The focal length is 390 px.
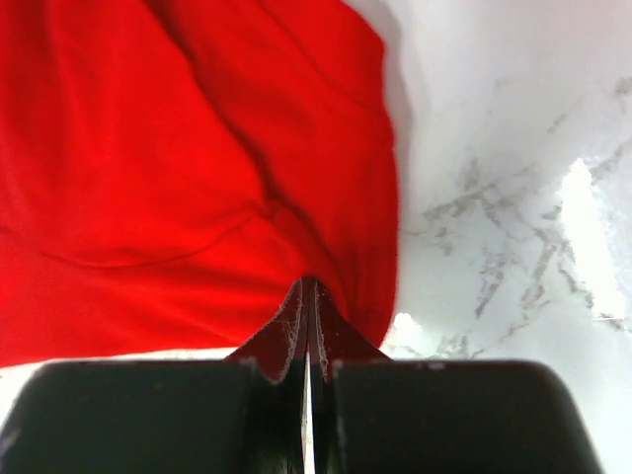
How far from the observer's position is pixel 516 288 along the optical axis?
0.407 ft

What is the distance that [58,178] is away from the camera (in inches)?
6.94

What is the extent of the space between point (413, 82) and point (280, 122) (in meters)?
0.047

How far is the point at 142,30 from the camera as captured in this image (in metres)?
0.139

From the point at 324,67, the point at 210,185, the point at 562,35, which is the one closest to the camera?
the point at 562,35

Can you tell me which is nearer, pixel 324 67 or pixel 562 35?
pixel 562 35

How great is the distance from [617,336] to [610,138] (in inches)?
2.32

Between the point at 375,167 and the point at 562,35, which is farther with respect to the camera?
the point at 375,167

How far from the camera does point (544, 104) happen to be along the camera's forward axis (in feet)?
0.349

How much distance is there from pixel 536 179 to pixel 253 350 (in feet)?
0.307

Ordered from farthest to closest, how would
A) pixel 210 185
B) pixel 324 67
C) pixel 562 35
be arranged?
pixel 210 185 > pixel 324 67 > pixel 562 35

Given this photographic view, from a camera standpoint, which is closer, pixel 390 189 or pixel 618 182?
pixel 618 182

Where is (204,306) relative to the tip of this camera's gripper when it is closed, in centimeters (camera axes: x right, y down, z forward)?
(-4.8, 1.0, 2.5)

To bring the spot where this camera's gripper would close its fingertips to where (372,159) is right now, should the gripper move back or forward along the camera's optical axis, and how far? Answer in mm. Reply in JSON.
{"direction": "back", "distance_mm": 20}

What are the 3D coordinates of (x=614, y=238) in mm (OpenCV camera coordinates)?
(85, 0, 108)

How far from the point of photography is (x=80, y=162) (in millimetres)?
170

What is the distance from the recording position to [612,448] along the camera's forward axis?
0.125 m

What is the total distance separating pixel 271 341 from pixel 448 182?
0.076 metres

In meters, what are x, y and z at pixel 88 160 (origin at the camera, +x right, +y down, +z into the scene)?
(-0.099, -0.034, 0.168)

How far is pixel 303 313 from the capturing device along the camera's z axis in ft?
0.358

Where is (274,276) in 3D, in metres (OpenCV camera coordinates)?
(-0.016, 0.015, 0.156)

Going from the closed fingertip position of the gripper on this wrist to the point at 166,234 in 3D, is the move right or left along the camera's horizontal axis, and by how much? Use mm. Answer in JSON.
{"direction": "left", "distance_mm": 63}

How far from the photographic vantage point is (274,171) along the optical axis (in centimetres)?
14.3

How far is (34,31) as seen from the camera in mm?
149

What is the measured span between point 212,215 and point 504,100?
112mm

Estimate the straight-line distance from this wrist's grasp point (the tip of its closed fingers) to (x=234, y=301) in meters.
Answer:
0.038

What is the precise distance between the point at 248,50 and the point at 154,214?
0.263 feet
